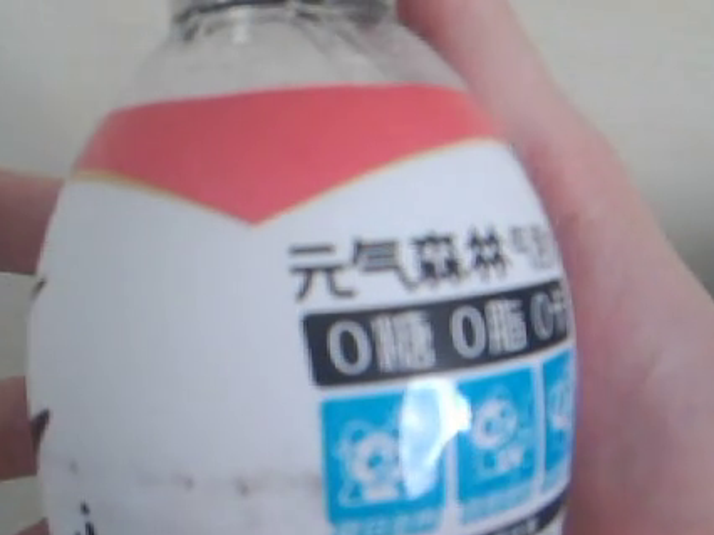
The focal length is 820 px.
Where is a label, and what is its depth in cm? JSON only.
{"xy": [310, 451], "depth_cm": 7.2}
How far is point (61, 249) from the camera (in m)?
0.083
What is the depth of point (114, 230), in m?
0.078
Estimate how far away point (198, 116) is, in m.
0.078
